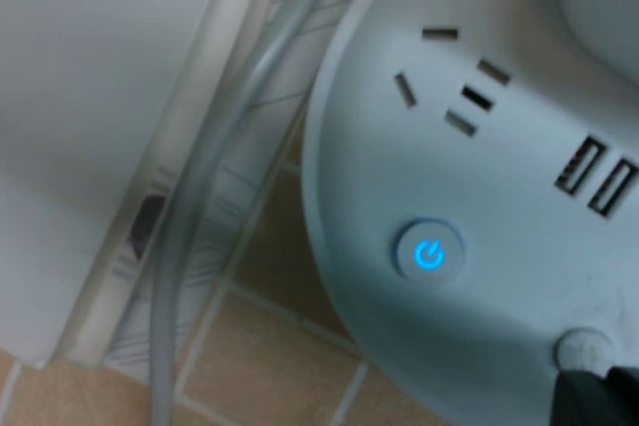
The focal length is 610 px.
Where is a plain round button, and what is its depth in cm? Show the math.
Location: (582, 350)
Edges: (555, 346), (615, 355)
Size in the image = √((615 - 555)² + (355 - 346)²) = 61 px
True size ≈ 1.4 cm
Depth = focal length · true size / size in the image = 610 · 1.4 / 61 = 14.0 cm
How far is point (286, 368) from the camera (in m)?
0.185
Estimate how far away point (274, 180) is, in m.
0.177
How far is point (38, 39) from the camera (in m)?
0.141
